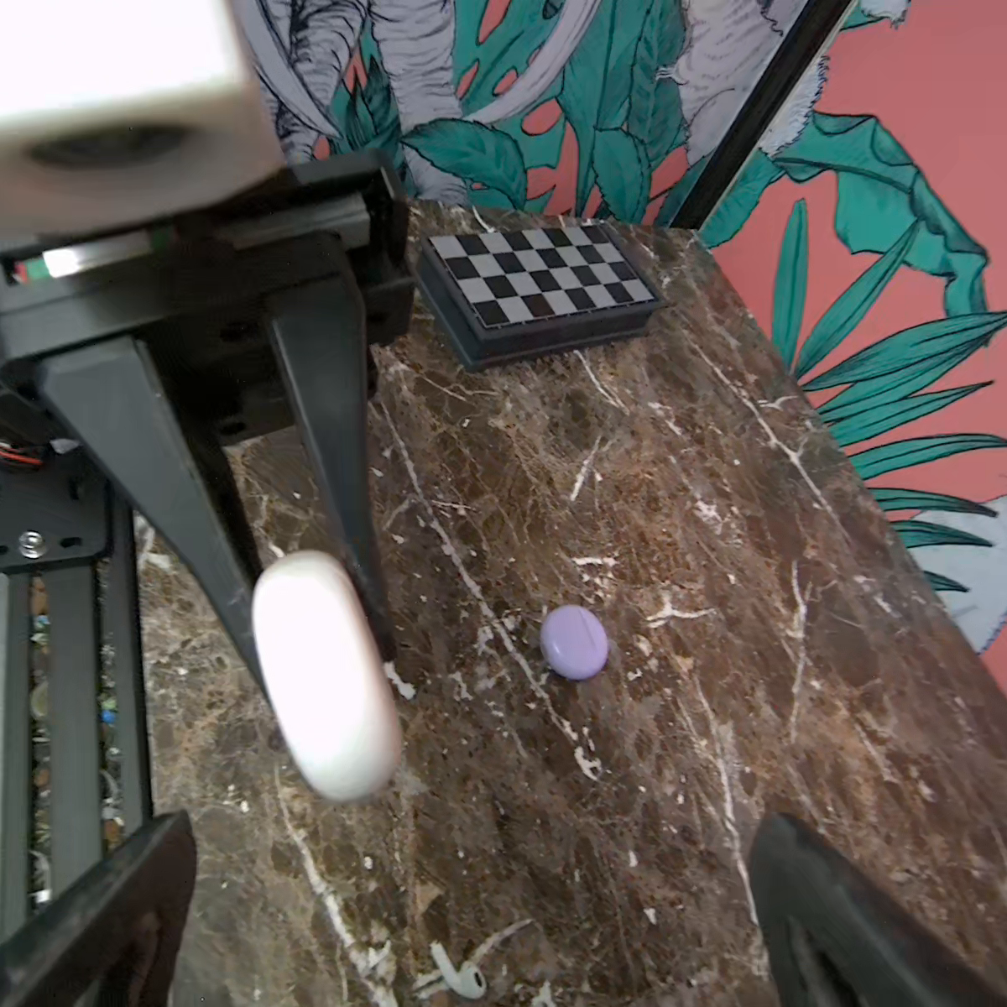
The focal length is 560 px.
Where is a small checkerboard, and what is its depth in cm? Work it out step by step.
Pixel: (534, 291)
Opposite edges: (527, 229), (552, 352)
Span in pixels = √((552 − 527)² + (352 − 229)²) = 126 px
True span ≈ 13.2 cm
Distance from the camera = focal length × true span ÷ span in pixels = 560 × 13.2 ÷ 126 = 58.7 cm
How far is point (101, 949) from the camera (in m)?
0.07
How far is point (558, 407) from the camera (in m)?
0.53
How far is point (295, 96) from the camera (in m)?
0.54
